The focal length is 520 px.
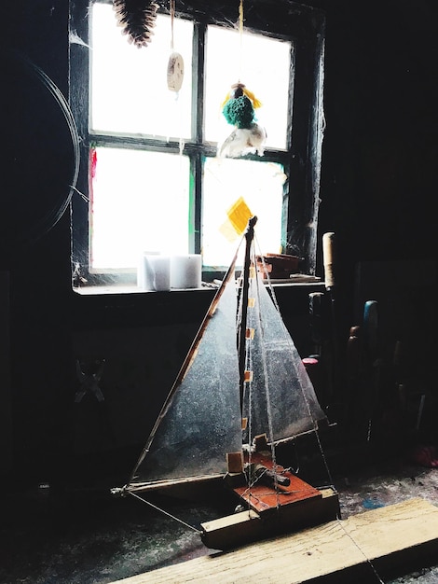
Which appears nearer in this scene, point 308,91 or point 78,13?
point 78,13

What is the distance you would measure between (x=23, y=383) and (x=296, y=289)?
50.3 inches

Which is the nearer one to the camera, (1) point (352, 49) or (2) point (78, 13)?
(2) point (78, 13)

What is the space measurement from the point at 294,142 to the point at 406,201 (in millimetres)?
719

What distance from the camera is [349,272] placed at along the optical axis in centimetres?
268

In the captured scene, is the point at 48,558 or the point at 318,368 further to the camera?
the point at 318,368

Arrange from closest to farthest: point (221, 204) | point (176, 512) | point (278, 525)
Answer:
point (278, 525)
point (176, 512)
point (221, 204)

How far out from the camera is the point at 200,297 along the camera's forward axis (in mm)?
2266

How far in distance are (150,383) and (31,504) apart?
635 mm

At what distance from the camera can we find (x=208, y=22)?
2.33 metres

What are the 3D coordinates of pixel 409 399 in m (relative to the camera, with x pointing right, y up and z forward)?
(0.95, -0.54, 2.57)

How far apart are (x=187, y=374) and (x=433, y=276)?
1.89 metres

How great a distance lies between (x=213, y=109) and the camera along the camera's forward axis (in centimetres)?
241

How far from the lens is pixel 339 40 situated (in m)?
2.55

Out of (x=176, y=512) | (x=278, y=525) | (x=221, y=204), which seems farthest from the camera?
(x=221, y=204)

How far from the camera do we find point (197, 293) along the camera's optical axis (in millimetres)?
2250

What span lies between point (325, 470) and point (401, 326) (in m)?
0.97

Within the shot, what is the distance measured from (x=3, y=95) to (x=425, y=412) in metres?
2.29

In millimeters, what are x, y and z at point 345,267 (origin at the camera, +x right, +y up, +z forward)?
(653, 128, 2668)

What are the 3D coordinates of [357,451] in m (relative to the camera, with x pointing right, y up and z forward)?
(0.62, -0.72, 2.31)

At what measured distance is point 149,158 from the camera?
2.31 m

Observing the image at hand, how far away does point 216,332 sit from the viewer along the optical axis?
1611mm

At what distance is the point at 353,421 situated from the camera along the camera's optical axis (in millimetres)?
2344
